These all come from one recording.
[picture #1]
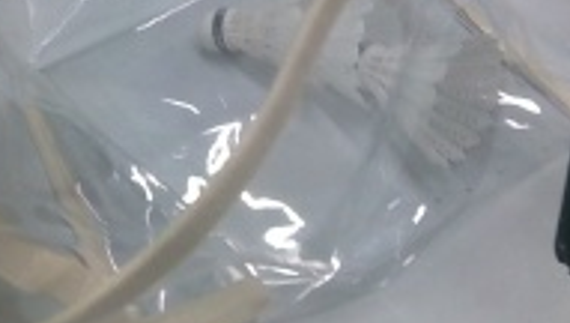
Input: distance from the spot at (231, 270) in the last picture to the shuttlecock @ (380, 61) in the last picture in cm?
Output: 14.2 cm
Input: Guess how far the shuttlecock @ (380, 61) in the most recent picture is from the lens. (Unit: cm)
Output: 36.3 cm
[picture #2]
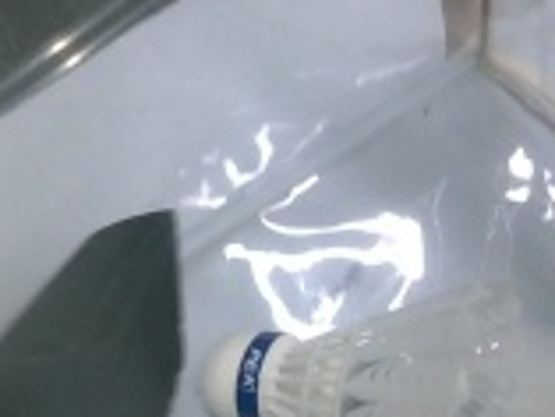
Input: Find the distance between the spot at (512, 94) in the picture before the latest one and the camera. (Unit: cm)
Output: 34.6 cm
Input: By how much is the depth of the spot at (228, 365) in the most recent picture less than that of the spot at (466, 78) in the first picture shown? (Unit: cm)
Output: 14.6 cm
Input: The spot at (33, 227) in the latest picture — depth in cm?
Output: 25.5 cm
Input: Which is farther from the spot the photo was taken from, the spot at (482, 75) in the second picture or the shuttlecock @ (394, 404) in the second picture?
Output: the spot at (482, 75) in the second picture
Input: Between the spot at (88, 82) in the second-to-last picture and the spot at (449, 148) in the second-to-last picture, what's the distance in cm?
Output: 20.6 cm
